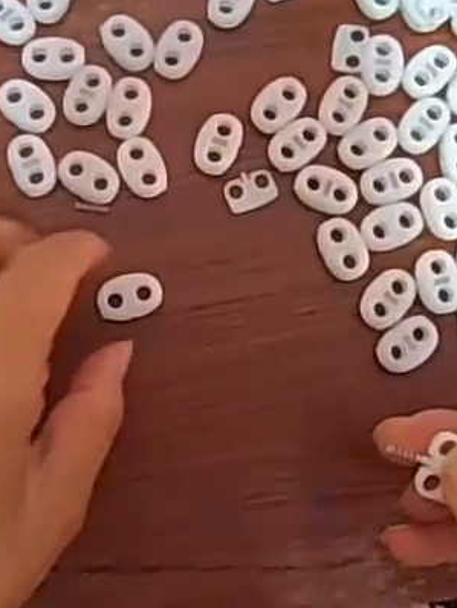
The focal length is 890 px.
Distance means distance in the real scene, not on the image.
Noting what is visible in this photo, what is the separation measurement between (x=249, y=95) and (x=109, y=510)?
0.509ft

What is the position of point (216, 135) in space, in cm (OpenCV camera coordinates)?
(-0.5, -6.1, 32.0)

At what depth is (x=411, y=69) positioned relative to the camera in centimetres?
33.0

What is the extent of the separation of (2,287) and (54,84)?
0.12 m

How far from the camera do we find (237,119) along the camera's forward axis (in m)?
0.32

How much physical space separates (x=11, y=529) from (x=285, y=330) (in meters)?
0.13

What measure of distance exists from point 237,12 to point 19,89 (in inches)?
3.36

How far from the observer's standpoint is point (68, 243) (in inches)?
9.93

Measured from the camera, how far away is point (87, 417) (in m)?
0.26

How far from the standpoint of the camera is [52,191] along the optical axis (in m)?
0.31

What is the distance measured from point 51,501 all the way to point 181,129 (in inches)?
5.66

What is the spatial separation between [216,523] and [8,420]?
0.387ft

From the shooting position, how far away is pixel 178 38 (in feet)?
1.06

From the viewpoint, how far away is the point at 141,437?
0.31 m

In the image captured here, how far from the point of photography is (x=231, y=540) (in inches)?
12.24

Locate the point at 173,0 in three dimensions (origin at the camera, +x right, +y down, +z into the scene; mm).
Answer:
(-20, -112, 324)

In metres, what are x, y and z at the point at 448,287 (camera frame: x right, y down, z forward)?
(0.077, -0.006, 0.323)

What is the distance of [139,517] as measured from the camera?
0.31m
